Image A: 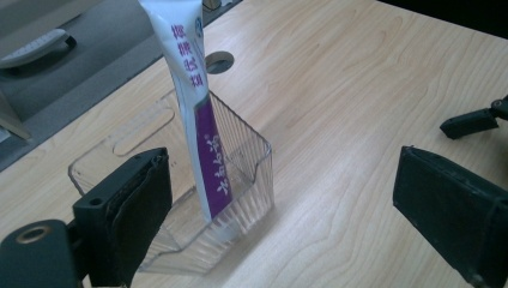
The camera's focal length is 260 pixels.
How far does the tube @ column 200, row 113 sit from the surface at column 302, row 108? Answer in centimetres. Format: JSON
{"result_cm": 17}
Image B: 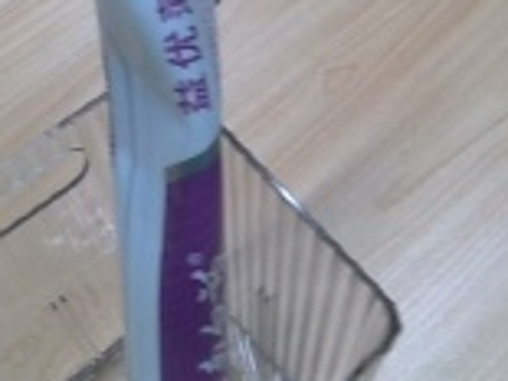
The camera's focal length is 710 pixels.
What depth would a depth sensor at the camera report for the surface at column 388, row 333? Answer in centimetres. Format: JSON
{"result_cm": 16}
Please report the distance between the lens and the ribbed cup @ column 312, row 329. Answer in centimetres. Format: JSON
{"result_cm": 21}
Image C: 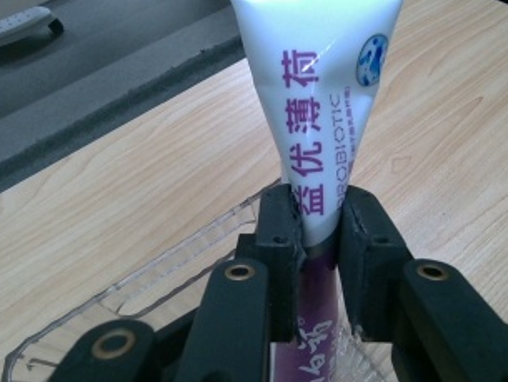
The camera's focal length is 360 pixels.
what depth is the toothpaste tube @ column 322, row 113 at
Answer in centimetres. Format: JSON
{"result_cm": 8}
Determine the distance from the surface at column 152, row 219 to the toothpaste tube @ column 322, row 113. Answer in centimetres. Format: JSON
{"result_cm": 21}
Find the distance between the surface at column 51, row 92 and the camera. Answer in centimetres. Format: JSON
{"result_cm": 132}
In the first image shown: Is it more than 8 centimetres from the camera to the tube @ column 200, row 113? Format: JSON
{"result": true}
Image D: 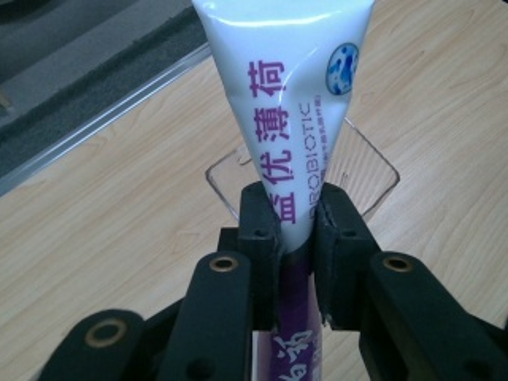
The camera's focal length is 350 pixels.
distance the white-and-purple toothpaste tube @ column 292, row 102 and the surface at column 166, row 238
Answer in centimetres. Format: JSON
{"result_cm": 30}
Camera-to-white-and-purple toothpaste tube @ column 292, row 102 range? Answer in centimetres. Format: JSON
{"result_cm": 8}
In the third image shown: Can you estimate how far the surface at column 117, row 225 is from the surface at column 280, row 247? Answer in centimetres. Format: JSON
{"result_cm": 21}
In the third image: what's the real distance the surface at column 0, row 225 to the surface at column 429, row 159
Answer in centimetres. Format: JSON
{"result_cm": 32}
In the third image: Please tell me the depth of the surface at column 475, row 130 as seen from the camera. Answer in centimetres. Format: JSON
{"result_cm": 27}
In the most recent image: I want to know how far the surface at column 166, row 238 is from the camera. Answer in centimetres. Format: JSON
{"result_cm": 35}
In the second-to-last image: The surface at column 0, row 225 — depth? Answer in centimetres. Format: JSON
{"result_cm": 27}
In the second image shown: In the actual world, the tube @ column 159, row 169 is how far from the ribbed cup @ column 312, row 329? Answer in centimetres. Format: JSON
{"result_cm": 8}
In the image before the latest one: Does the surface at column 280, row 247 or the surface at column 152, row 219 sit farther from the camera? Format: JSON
{"result": "surface at column 152, row 219"}
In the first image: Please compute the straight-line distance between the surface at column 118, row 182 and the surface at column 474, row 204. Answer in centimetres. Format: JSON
{"result_cm": 9}
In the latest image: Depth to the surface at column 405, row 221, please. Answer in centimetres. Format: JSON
{"result_cm": 33}
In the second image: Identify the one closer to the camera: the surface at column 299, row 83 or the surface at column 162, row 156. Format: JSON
{"result": "surface at column 162, row 156"}
